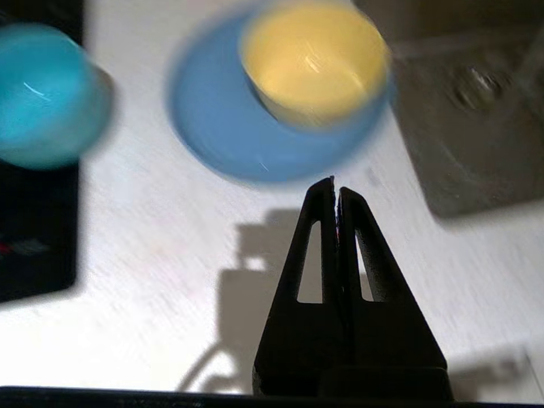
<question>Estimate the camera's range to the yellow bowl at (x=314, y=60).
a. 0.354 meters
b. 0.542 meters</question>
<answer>a. 0.354 meters</answer>
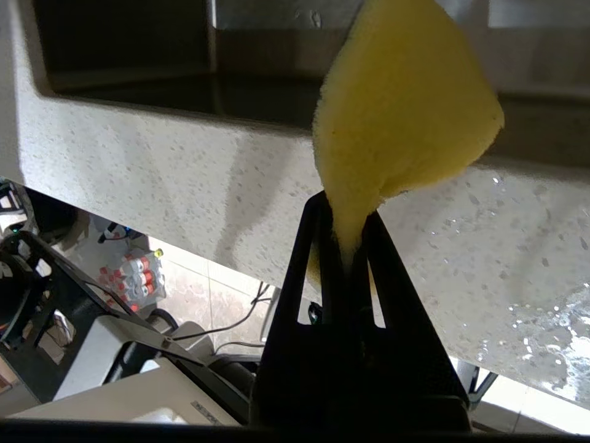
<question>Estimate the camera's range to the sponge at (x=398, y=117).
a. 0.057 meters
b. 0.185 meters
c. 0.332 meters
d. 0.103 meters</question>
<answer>d. 0.103 meters</answer>
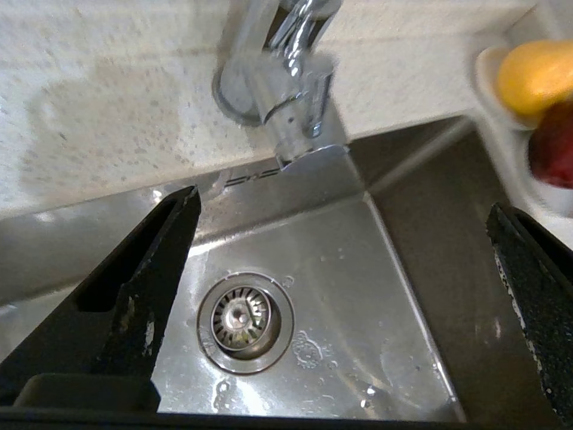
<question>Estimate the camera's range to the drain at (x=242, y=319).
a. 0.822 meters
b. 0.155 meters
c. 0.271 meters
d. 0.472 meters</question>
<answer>d. 0.472 meters</answer>
